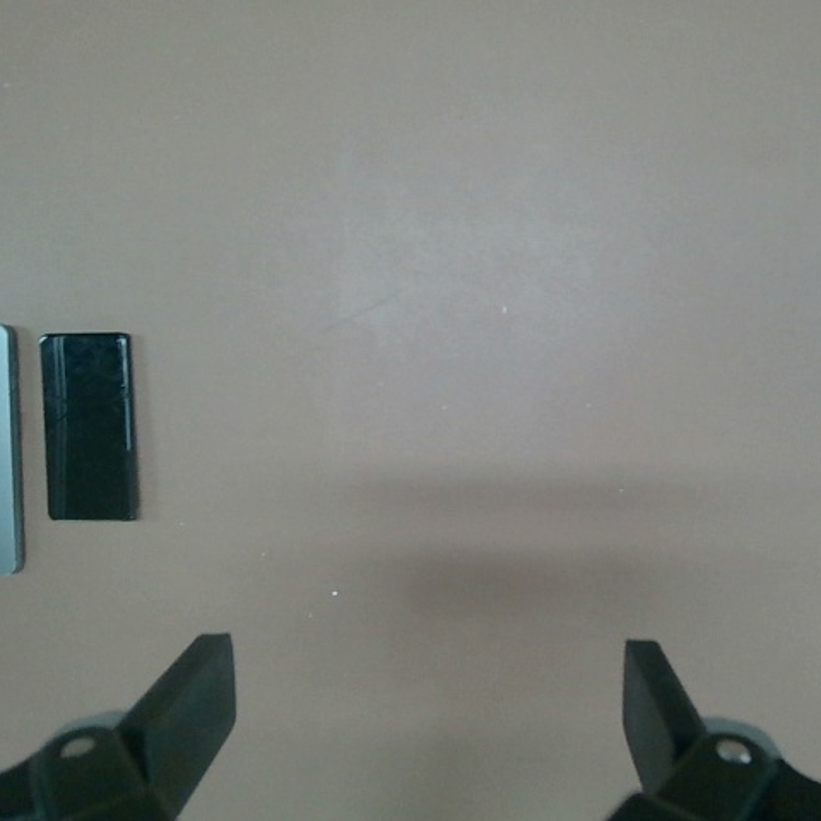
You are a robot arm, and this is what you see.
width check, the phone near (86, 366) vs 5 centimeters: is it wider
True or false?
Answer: True.
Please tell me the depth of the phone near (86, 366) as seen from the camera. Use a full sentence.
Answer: Measured from the camera, the phone near (86, 366) is 55 centimeters away.
